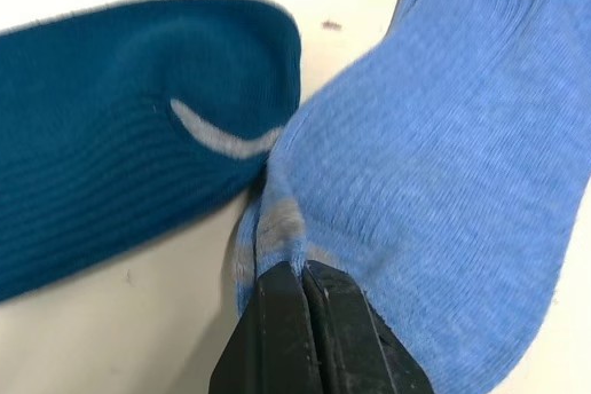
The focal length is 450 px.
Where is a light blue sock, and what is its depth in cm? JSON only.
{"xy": [432, 172], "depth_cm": 12.7}
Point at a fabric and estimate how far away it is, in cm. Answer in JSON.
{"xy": [55, 143], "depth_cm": 11.8}
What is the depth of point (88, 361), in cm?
10.6
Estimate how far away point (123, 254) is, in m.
0.117
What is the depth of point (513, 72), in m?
0.152
